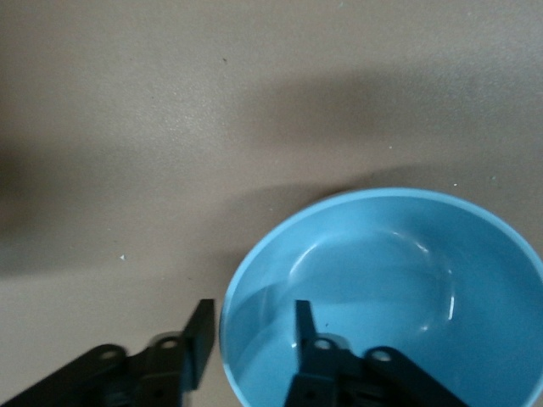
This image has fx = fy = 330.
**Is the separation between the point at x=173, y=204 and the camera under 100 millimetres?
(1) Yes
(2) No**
2

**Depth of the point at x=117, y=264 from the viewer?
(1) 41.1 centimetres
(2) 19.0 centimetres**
2

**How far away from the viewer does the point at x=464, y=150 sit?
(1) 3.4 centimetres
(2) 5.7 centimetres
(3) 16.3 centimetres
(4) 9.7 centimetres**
3

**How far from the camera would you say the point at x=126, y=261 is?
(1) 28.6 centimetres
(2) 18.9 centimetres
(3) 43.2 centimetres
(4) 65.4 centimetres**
2

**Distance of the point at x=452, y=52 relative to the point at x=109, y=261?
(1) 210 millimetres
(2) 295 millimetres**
1

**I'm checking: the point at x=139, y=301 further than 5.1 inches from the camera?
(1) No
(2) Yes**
2

